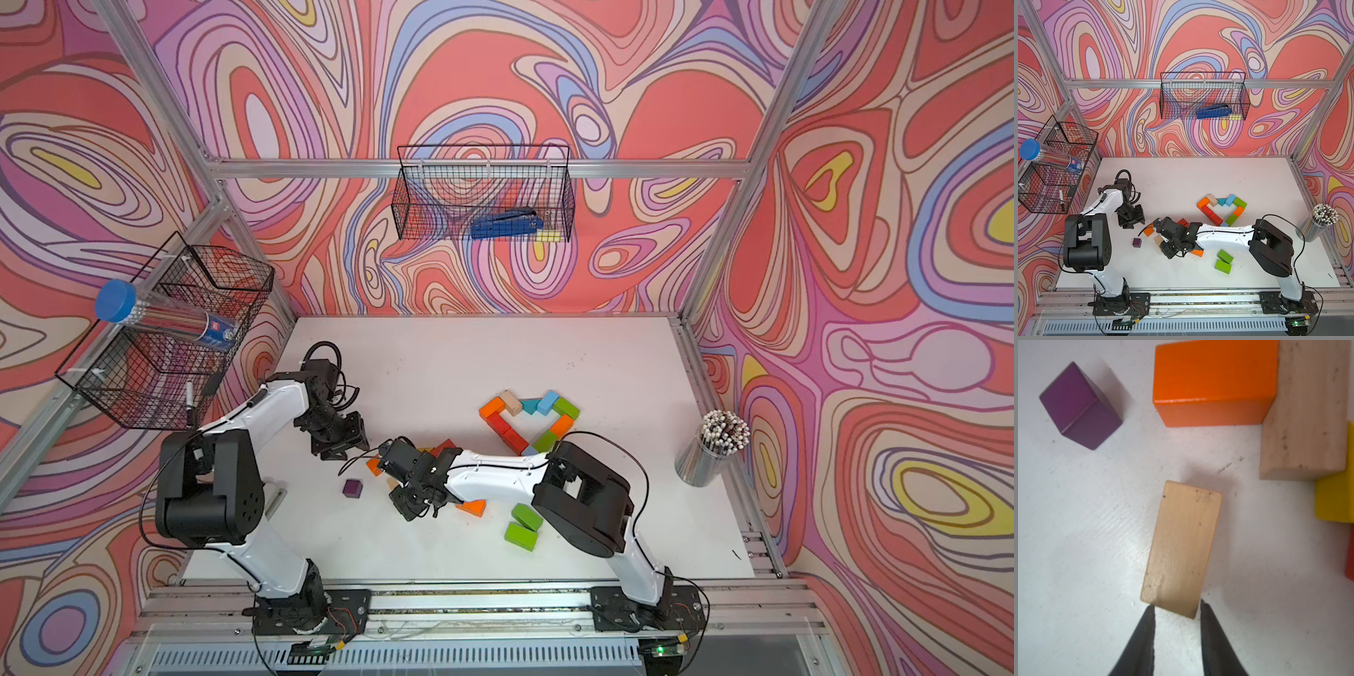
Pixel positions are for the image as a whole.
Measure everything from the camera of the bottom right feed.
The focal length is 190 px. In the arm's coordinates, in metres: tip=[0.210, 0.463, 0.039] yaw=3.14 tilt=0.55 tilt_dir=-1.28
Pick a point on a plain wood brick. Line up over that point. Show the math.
Plain wood brick: at (1182, 549)
Where the gripper would land: (1182, 615)
Offset right in the picture ≈ 0.001 m
Offset up in the picture ≈ 0.032 m
Picture right, in the arm's axes = (cos(yaw), sin(yaw)) = (cos(3.14), sin(3.14)) = (-1.000, 0.002)
Picture up, in the arm's axes = (-sin(yaw), cos(yaw)) = (-0.002, -1.000)
Move = offset right × picture right + offset up × picture up = 0.001 × (-1.000, 0.002) + 0.032 × (-0.002, -1.000) = (-0.001, -0.032) m
Target = tip + move = (0.210, 0.463) + (-0.001, -0.032) = (0.209, 0.431) m
Length of the move = √((-0.001)² + (-0.032)²) = 0.032 m
Lined up to begin with (within 0.02 m)? 0.032 ≥ 0.02, so no
